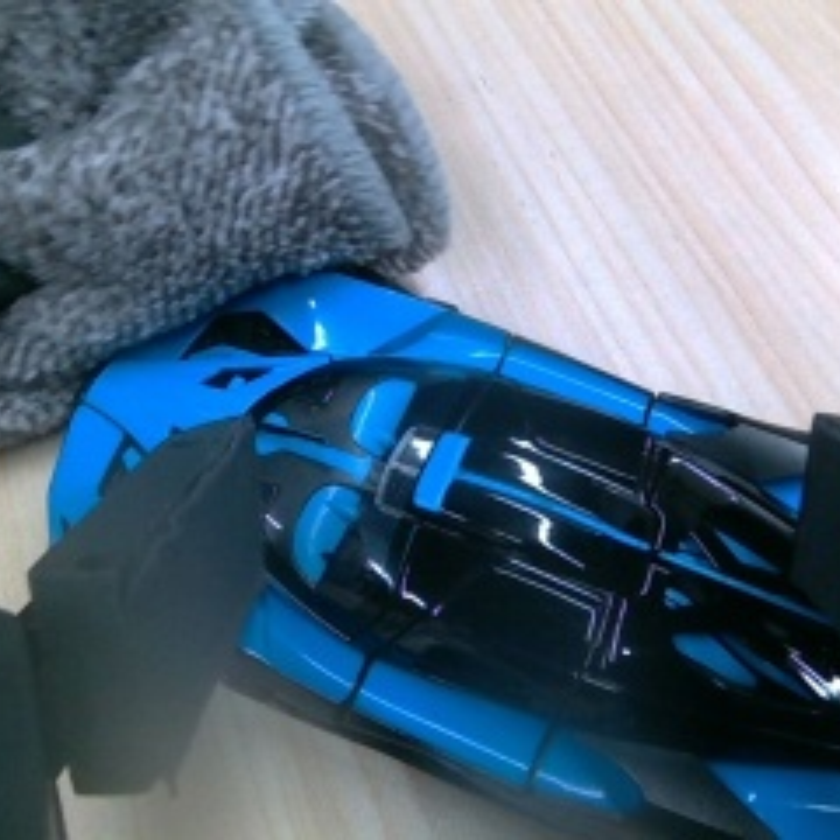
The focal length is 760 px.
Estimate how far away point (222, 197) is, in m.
0.117
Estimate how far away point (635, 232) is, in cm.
16.9
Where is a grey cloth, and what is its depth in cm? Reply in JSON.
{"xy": [229, 166], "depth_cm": 11.6}
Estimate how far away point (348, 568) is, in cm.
9.2
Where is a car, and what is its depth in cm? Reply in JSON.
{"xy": [530, 617], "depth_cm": 8.7}
